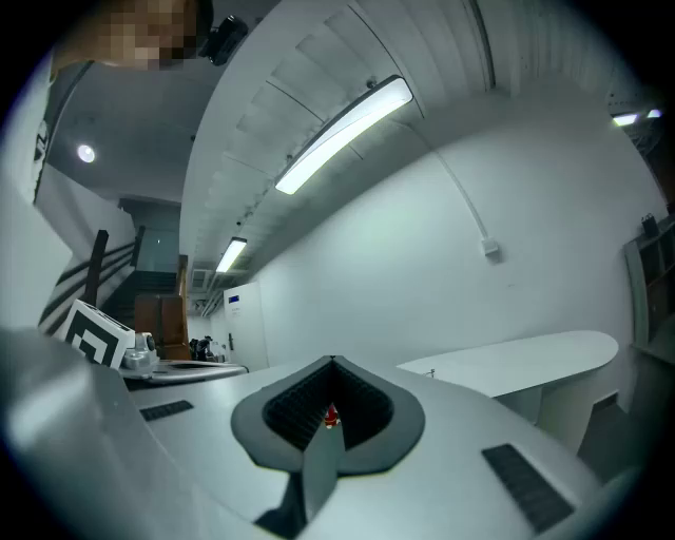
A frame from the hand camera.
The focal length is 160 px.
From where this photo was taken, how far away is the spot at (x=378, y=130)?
3.6 ft

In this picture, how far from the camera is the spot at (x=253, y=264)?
9.2 ft

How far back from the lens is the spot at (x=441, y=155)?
3.0 ft

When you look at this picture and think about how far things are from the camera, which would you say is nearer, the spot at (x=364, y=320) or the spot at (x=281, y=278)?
The spot at (x=364, y=320)

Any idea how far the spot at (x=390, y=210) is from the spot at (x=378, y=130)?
2.5 ft

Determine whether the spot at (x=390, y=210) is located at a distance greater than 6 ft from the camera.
No

